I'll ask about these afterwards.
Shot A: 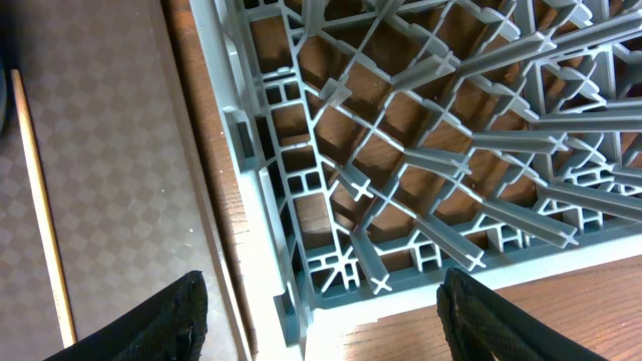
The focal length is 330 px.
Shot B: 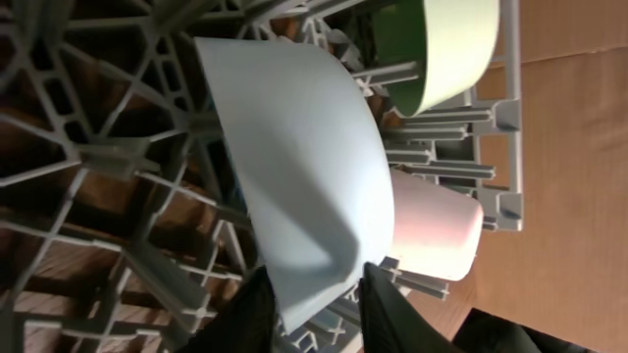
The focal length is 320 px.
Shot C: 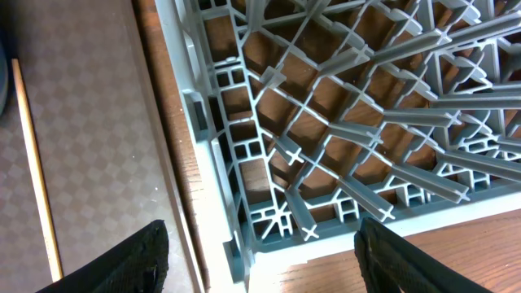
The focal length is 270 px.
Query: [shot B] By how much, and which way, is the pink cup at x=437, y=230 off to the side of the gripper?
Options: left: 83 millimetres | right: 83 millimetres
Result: right: 83 millimetres
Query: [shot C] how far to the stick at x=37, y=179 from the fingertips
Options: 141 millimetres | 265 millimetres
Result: 265 millimetres
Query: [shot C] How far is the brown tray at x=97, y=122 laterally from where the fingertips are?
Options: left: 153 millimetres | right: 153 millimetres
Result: left: 153 millimetres
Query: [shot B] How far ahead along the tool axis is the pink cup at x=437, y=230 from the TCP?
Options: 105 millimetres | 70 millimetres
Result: 105 millimetres
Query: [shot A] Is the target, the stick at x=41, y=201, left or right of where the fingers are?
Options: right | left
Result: left
